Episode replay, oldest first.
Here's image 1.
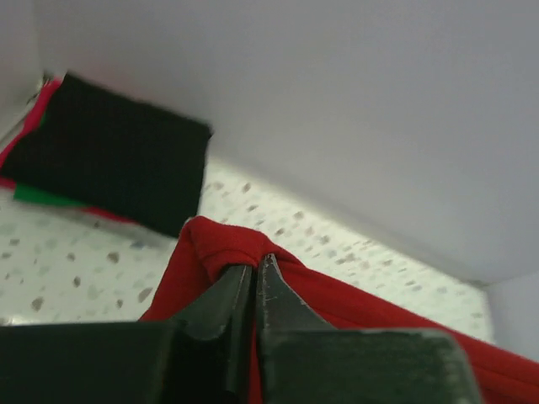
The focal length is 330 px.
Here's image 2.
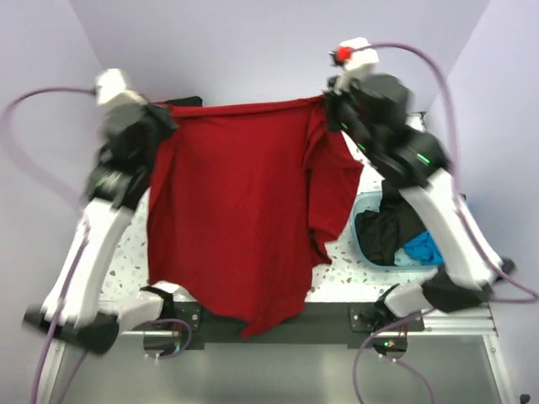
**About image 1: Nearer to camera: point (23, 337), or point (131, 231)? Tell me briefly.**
Point (23, 337).

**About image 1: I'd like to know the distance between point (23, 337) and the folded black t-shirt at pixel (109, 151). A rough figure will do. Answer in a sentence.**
My estimate is 51 centimeters.

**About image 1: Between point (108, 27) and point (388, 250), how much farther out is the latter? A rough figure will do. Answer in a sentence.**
My estimate is 29 centimeters.

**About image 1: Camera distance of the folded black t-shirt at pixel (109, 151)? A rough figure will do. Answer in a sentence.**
The depth is 48 centimeters.

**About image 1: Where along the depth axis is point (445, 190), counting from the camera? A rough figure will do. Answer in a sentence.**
I'd estimate 65 centimeters.

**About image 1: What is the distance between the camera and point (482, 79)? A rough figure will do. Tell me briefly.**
Looks like 47 centimeters.

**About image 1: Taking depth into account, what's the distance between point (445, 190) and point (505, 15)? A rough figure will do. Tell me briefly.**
Best guess: 33 centimeters.

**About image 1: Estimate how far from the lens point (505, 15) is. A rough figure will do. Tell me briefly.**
40 centimeters.

